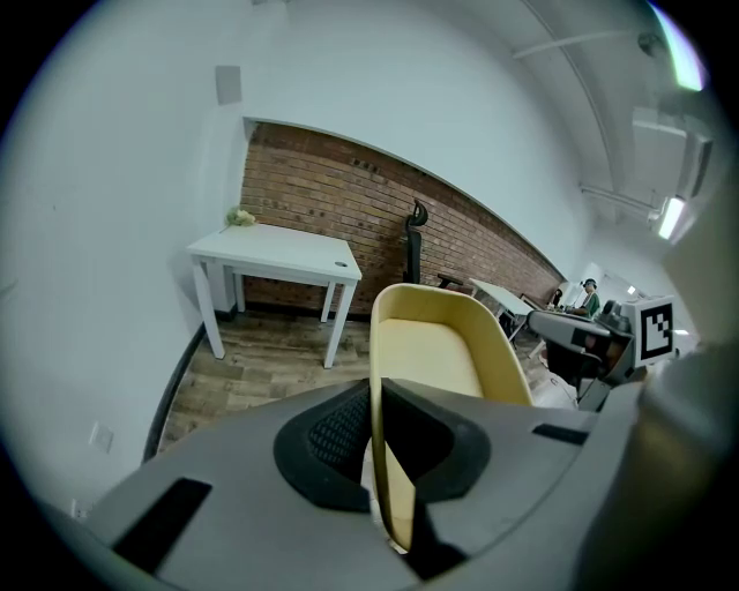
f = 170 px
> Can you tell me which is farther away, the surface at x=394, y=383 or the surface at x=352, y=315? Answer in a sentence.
Of the surface at x=394, y=383 and the surface at x=352, y=315, the more distant from the viewpoint is the surface at x=352, y=315.
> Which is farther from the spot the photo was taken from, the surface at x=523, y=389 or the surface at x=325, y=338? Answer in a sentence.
Between the surface at x=325, y=338 and the surface at x=523, y=389, the one that lies farther from the camera is the surface at x=325, y=338.
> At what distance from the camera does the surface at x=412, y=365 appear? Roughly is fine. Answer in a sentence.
Along the camera's viewing axis, the surface at x=412, y=365 is 150 millimetres out.
